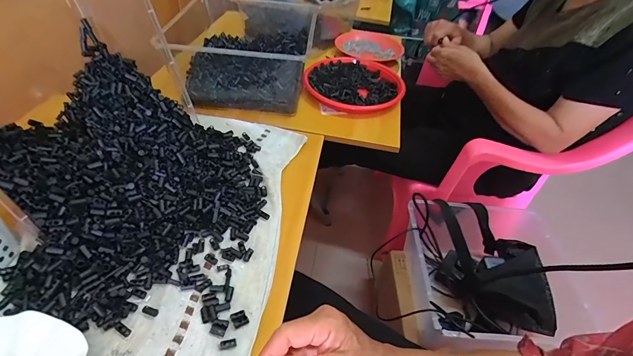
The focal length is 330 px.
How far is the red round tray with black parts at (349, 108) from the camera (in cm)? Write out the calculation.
Edge pixels: (302, 74), (405, 94)
Physical size ≈ 25.7 cm
Size in the image = √((405 − 302)² + (94 − 74)²) = 105 px
Depth = focal length × physical size / size in the image = 330 × 25.7 / 105 = 80.8 cm
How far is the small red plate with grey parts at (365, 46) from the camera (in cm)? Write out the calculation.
Edge pixels: (334, 41), (404, 50)
Physical size ≈ 21.5 cm
Size in the image = √((404 − 334)² + (50 − 41)²) = 71 px
Depth = focal length × physical size / size in the image = 330 × 21.5 / 71 = 99.9 cm
